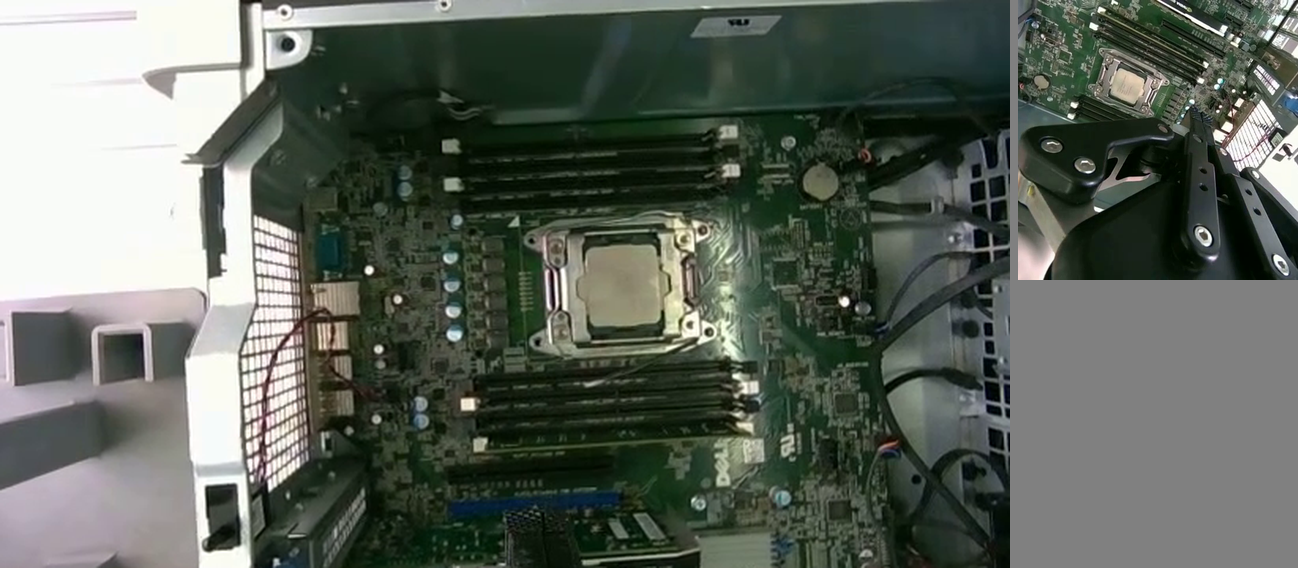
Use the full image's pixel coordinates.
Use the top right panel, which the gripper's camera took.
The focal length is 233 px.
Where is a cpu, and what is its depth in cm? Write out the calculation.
Pixel: (1127, 86)
Edge pixels: (1113, 80), (1142, 94)
Span in the image = sqrt((1142 - 1113)**2 + (94 - 80)**2) = 32 px
True span ~ 4.4 cm
Distance = focal length * true span / span in the image = 233 * 4.4 / 32 = 32.0 cm
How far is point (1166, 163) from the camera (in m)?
0.112
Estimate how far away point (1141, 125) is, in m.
0.107
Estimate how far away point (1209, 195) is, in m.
0.080
